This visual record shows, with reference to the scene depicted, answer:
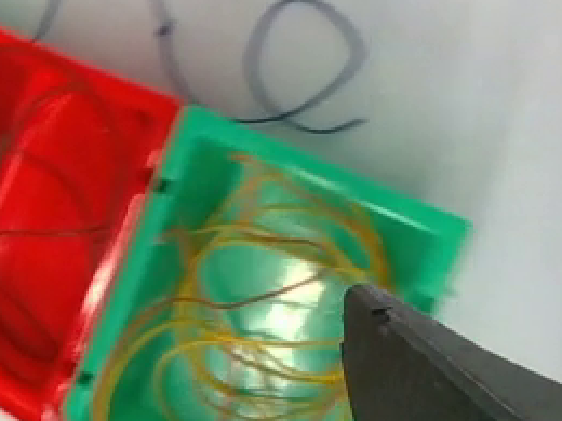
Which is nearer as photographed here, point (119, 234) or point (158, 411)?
point (119, 234)

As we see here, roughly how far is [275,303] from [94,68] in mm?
144

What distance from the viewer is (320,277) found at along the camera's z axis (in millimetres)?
412

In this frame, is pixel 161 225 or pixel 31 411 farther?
pixel 31 411

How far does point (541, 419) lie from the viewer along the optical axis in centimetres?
9.1

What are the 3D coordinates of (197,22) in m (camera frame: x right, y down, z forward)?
(-0.043, -0.095, 0.428)

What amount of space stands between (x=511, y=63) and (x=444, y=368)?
1.049 feet

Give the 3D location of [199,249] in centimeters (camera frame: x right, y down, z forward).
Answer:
(-4.0, 1.9, 41.5)

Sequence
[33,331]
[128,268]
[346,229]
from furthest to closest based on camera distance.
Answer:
1. [33,331]
2. [346,229]
3. [128,268]

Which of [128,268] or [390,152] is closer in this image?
[128,268]

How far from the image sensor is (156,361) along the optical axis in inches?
16.60

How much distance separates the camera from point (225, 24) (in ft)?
1.40

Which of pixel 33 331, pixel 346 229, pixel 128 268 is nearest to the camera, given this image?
pixel 128 268

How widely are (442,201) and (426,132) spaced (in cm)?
3.3

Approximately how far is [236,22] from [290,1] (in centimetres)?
2.8

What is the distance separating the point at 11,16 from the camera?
0.45m

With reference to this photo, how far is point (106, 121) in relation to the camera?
0.43 meters

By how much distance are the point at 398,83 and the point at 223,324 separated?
0.14 m

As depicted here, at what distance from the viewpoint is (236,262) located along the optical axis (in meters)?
0.42

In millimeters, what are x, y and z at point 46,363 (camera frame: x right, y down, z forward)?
(-123, 81, 432)

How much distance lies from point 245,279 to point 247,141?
0.322ft

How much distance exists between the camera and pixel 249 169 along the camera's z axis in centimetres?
41.2

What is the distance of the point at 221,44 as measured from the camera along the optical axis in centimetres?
42.5
